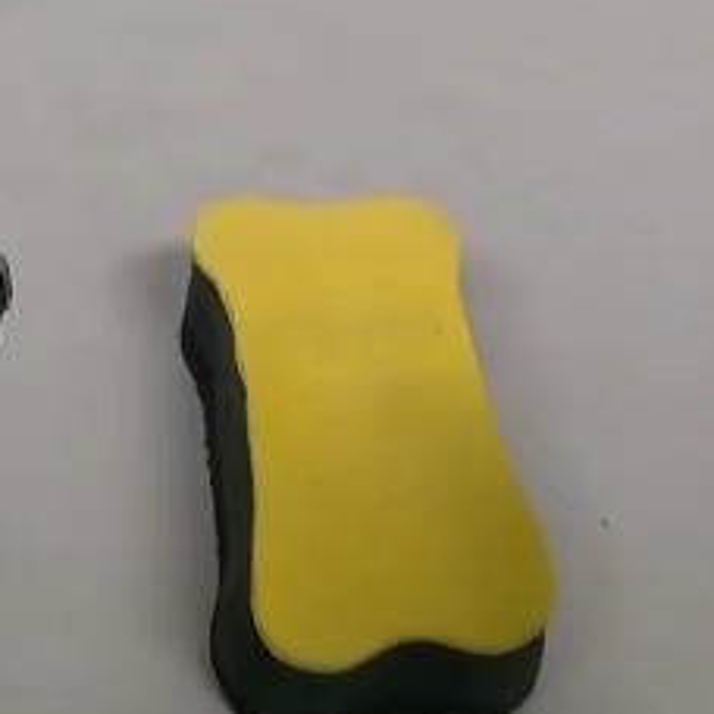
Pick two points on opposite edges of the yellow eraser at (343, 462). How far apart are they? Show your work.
Physical size: about 3.5 cm
Edge pixels: (211, 475), (501, 447)
Apparent size = sqrt((501 - 211)^2 + (475 - 447)^2) = 291 px
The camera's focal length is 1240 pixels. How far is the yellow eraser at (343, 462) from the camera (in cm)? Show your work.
Depth = focal length * physical size / apparent size = 1240 * 3.5 / 291 = 14.9 cm
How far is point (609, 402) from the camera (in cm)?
17.5
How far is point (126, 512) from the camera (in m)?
0.157
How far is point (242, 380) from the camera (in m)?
0.151
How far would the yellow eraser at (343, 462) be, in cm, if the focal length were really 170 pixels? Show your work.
Depth = focal length * physical size / apparent size = 170 * 3.5 / 291 = 2.0 cm
